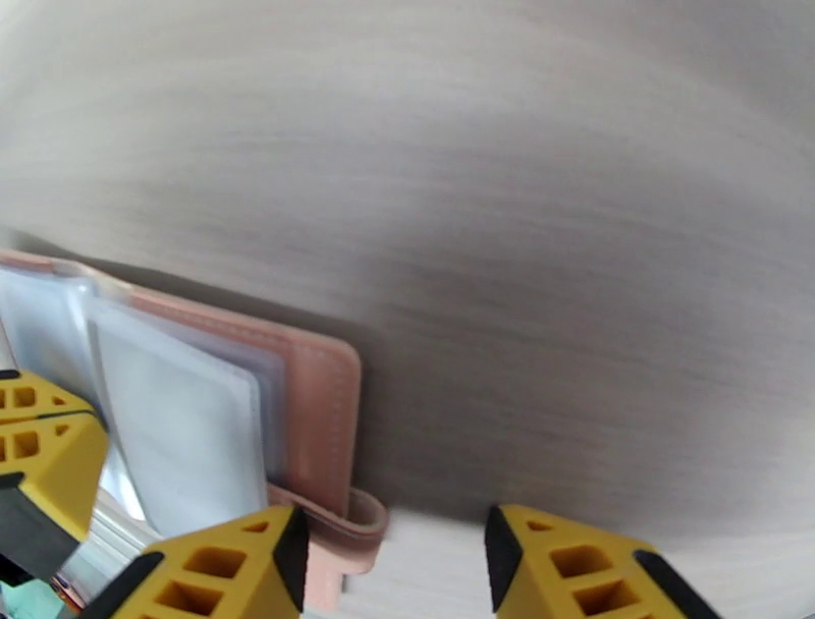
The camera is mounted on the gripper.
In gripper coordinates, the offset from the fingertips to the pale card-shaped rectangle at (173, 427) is 58mm left, 20mm up and 10mm forward.
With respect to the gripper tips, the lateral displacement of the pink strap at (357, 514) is 14mm left.
